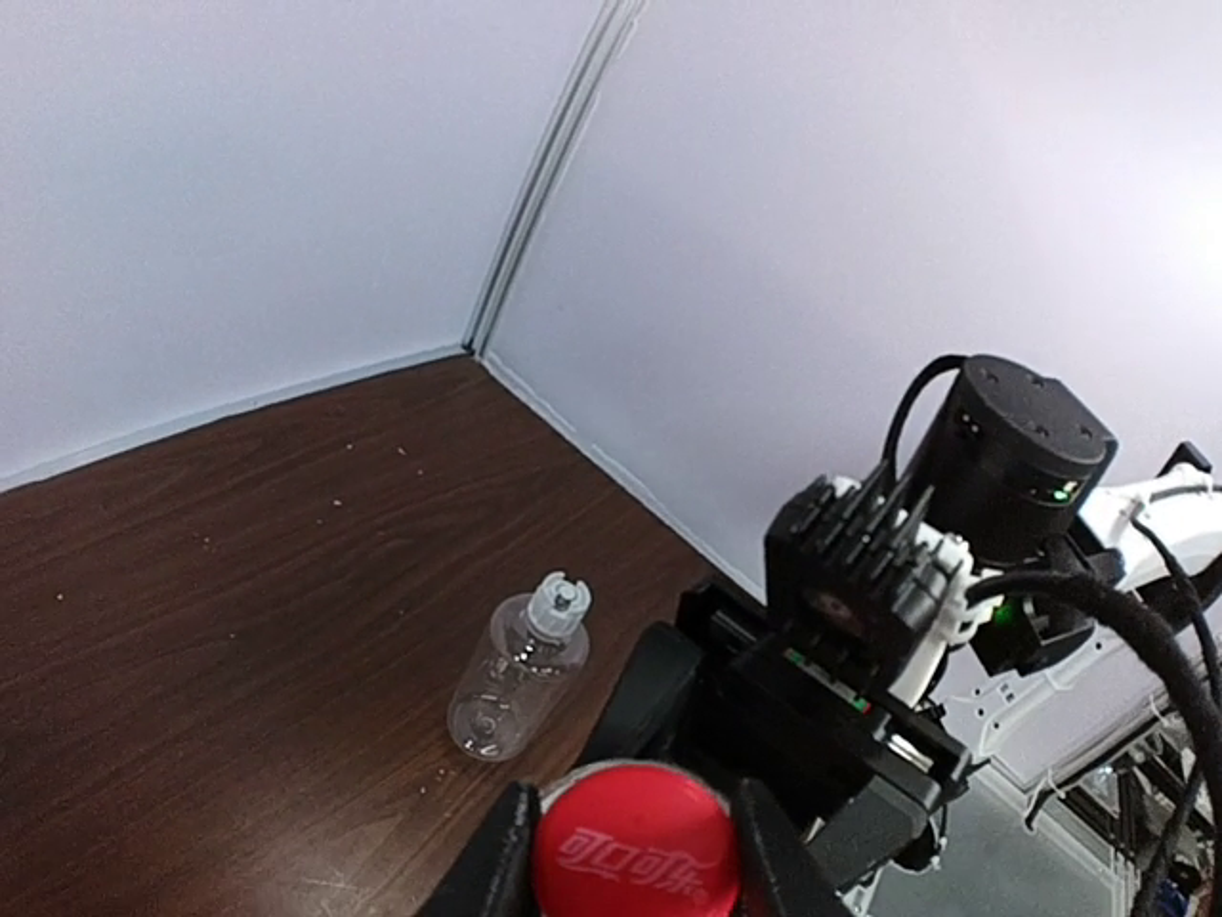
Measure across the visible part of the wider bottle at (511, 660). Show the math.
Real size ≈ 6.3 cm
Opposite edges: (479, 644), (566, 688)
Size in the image = √((566 - 479)² + (688 - 644)²) = 97 px
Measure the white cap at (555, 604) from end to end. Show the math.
Real size ≈ 3.2 cm
Opposite edges: (533, 593), (581, 617)
Size in the image = √((581 - 533)² + (617 - 593)²) = 54 px
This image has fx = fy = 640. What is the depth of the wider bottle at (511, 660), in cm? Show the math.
Distance = focal length × real size / size in the image = 640 × 6.3 / 97 = 41.6 cm
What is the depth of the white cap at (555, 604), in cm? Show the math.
Distance = focal length × real size / size in the image = 640 × 3.2 / 54 = 37.9 cm
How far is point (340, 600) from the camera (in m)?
0.51
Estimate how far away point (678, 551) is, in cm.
75.5
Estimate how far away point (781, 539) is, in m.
0.12
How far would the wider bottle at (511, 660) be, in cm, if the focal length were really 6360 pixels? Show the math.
Distance = focal length × real size / size in the image = 6360 × 6.3 / 97 = 413.1 cm
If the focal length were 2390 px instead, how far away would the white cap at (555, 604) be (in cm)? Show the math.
Distance = focal length × real size / size in the image = 2390 × 3.2 / 54 = 141.6 cm
